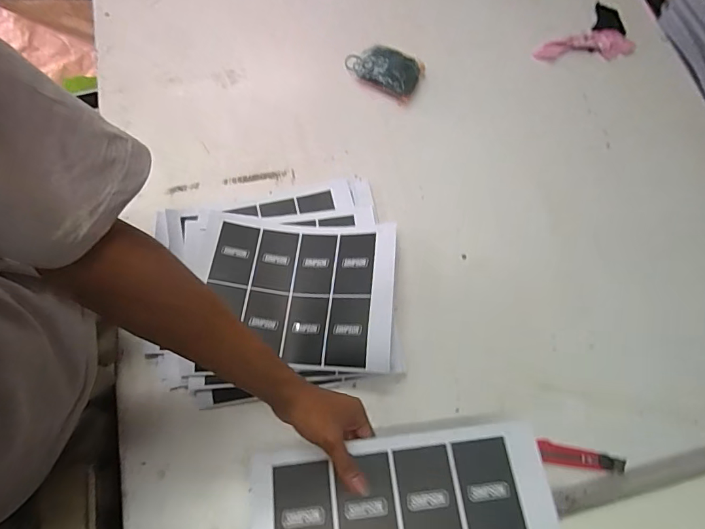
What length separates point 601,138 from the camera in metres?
0.860

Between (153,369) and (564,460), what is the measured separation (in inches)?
25.79

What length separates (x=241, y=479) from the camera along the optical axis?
0.628m

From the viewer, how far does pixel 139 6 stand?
95.7 cm

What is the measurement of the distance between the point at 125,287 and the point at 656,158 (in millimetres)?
941

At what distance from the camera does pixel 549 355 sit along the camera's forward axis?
735 millimetres

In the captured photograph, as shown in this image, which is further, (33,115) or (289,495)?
(289,495)

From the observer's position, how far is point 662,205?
0.804 metres

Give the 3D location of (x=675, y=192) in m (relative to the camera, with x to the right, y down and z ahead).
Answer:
(0.610, -0.136, 0.803)

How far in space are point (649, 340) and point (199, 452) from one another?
762 millimetres

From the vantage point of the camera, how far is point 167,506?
61.5 cm

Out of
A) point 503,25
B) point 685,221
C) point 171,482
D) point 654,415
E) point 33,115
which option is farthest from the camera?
point 503,25

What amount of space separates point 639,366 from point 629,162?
1.309ft

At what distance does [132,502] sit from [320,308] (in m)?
0.385

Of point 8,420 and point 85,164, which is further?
point 8,420

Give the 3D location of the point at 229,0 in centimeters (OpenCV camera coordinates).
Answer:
(-27.4, -58.5, 94.6)

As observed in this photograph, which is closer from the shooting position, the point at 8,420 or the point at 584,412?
the point at 8,420

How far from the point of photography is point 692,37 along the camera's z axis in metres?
1.487

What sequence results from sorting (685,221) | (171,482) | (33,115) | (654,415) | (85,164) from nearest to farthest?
(33,115)
(85,164)
(171,482)
(654,415)
(685,221)

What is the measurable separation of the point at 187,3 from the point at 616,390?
3.761 feet

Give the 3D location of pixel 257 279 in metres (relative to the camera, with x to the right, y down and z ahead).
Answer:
(-0.156, 0.025, 0.705)

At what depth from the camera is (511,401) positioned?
697mm

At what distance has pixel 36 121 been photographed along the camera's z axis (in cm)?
26.9
